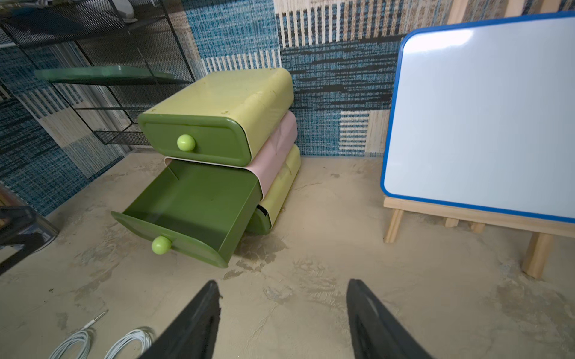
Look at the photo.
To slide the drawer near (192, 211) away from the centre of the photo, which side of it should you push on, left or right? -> Right
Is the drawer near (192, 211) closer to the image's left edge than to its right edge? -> Yes
